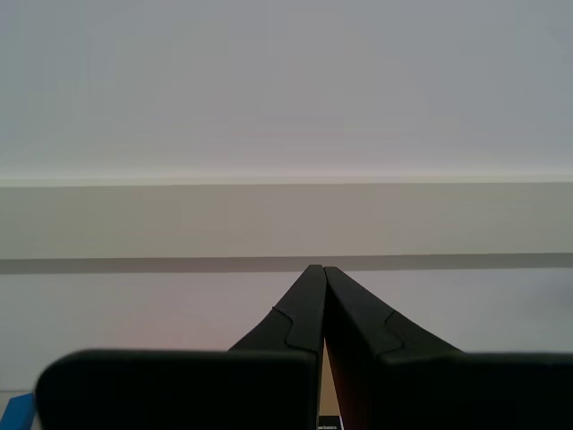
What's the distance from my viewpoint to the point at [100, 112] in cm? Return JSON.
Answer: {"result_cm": 17.6}
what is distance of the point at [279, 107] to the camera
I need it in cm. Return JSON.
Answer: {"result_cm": 17.4}
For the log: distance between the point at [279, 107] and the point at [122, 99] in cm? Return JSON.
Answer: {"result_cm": 7.8}
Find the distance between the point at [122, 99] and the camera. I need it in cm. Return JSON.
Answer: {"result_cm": 17.4}
